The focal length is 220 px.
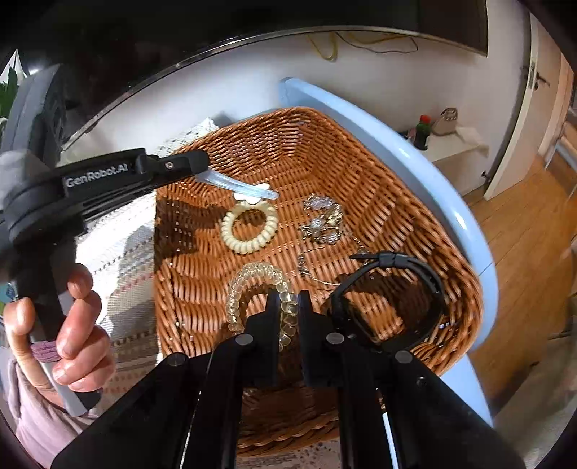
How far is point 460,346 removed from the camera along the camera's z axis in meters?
0.083

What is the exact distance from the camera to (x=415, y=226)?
0.136m

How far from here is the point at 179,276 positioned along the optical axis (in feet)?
0.479

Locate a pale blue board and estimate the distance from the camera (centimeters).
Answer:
(415,158), 14.1 centimeters

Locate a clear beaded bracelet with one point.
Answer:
[252,278]

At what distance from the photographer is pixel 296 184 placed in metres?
0.235

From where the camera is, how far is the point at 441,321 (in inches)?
4.09

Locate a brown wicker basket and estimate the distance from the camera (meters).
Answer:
(379, 202), 0.163 meters

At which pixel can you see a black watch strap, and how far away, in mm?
(397, 289), 152 mm

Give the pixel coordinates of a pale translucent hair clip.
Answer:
(245,187)

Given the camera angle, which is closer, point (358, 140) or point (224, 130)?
point (358, 140)

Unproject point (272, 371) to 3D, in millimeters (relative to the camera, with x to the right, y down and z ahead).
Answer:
(-5, 45, 67)

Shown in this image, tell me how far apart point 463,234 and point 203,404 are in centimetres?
16.2

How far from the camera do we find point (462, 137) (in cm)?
51.5

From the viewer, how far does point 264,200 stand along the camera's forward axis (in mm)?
205

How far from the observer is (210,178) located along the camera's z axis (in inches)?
6.74

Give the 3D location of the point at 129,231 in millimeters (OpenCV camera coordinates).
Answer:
(-239, -14, 275)

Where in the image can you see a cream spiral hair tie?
[249,227]

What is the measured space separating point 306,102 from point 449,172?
0.578 m

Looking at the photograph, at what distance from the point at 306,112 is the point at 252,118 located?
64mm

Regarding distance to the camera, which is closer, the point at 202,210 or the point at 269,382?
the point at 269,382

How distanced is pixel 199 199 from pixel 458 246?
0.814ft

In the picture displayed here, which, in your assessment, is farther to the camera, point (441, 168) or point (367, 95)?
point (441, 168)
